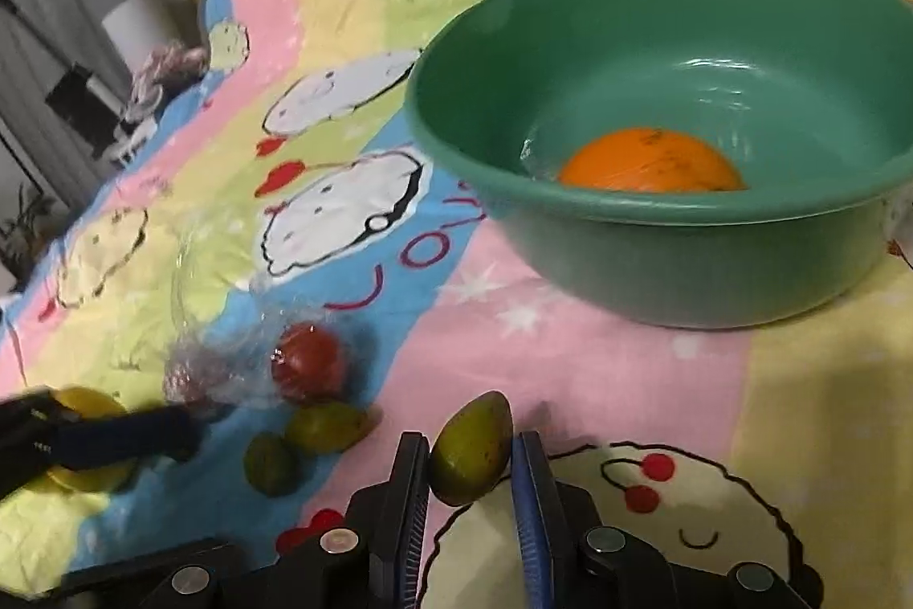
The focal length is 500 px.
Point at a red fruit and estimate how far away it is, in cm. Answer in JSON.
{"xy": [309, 359], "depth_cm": 16.9}
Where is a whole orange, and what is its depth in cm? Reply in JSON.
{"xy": [625, 160], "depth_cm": 12.4}
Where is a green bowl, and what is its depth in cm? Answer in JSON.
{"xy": [773, 55], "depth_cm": 19.0}
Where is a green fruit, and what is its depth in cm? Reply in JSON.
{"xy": [474, 446], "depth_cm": 11.6}
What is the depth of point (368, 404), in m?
0.174
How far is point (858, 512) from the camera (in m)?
0.095
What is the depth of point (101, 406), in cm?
18.4
